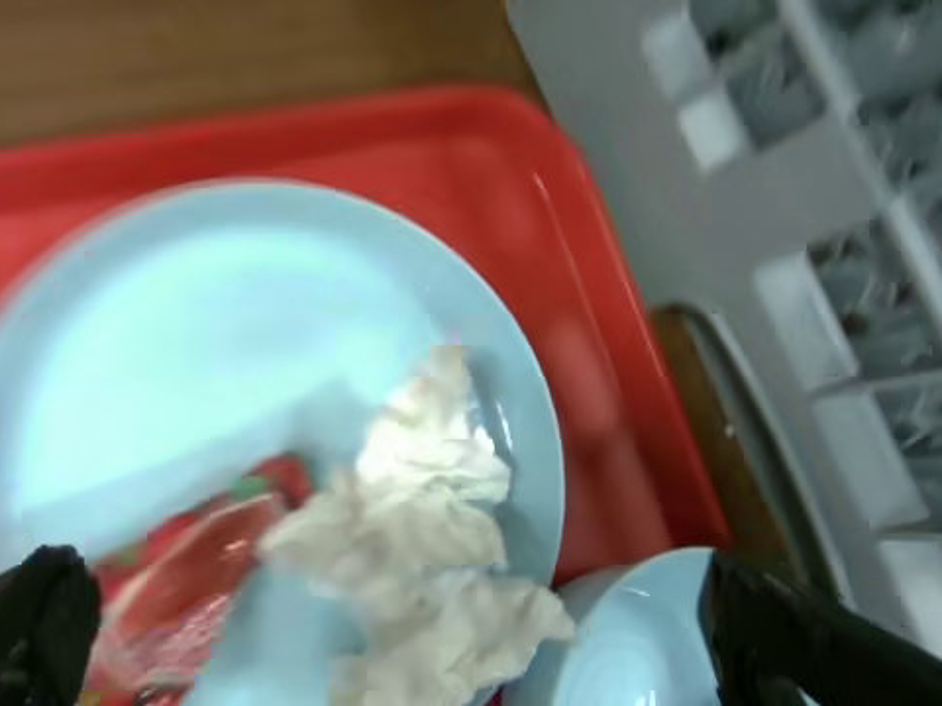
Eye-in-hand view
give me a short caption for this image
Used tissue and wrapper on a plate

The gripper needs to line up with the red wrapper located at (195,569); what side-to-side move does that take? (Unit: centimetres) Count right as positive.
-5.6

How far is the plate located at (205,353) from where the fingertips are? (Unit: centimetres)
13.4

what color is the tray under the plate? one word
Red

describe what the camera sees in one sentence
A pale blue plate holding crumpled white tissue and a shiny red wrapper sits on a red tray, with a pale cup beside it, a grey rack to the right and dark gripper fingers at the lower edges.

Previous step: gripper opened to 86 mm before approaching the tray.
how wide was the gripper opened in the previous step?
86 mm

